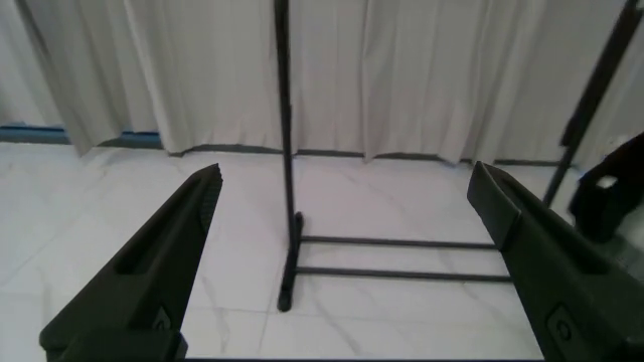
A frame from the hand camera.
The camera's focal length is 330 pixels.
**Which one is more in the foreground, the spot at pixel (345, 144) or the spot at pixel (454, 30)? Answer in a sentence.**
Of the spot at pixel (345, 144) and the spot at pixel (454, 30), nearest the camera position is the spot at pixel (454, 30).

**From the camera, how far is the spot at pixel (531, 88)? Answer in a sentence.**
Seen from the camera, the spot at pixel (531, 88) lies at a depth of 142 centimetres.

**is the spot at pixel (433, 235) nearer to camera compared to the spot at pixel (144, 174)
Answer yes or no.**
Yes.

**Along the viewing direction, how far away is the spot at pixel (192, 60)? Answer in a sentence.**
In camera coordinates, the spot at pixel (192, 60) has a depth of 147 centimetres.

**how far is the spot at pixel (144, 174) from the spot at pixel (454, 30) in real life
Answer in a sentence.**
The straight-line distance between the spot at pixel (454, 30) and the spot at pixel (144, 174) is 150 centimetres.

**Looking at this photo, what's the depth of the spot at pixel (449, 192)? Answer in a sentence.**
Seen from the camera, the spot at pixel (449, 192) lies at a depth of 141 centimetres.

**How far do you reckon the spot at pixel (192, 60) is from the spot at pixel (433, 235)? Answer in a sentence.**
As the crow flies, the spot at pixel (192, 60) to the spot at pixel (433, 235) is 127 centimetres.

